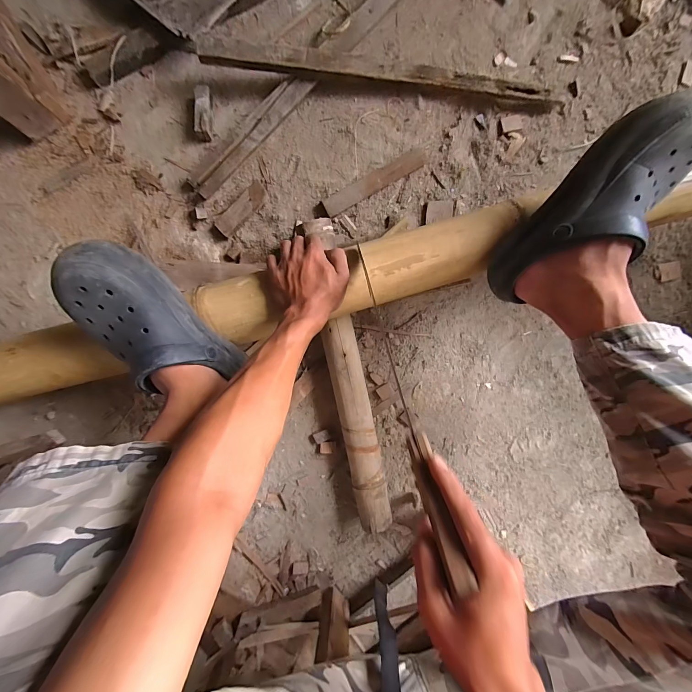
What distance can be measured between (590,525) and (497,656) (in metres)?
0.622

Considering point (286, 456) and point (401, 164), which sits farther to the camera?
point (286, 456)

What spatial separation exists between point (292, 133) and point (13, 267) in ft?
1.777

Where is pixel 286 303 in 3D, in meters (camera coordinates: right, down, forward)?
(-0.080, -0.057, 0.434)

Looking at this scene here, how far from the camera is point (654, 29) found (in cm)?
59.5

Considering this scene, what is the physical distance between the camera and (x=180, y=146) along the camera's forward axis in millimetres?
566

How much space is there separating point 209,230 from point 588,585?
1.013 metres

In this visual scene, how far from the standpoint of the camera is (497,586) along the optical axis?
0.214 metres

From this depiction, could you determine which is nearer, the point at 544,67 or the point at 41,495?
the point at 41,495

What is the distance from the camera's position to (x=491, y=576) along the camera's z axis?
8.55 inches

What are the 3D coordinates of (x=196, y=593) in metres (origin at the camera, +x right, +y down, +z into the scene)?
(-0.090, 0.149, 0.193)

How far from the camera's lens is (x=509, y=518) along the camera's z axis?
0.659m

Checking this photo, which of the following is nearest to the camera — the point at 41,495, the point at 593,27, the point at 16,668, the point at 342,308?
the point at 16,668

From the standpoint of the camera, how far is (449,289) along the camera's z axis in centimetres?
62.5

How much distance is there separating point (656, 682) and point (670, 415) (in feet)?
0.781

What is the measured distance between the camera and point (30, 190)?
1.845ft

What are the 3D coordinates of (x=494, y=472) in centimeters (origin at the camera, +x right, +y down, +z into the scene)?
(30.2, 25.7, 65.3)

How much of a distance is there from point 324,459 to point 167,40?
30.67 inches

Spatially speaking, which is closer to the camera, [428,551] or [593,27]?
[428,551]

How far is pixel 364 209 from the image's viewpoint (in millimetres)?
605

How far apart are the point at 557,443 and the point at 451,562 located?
551 mm

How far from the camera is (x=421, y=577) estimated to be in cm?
23.7

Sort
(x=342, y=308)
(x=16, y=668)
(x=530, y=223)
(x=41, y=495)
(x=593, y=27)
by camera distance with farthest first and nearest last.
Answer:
(x=593, y=27) → (x=342, y=308) → (x=530, y=223) → (x=41, y=495) → (x=16, y=668)
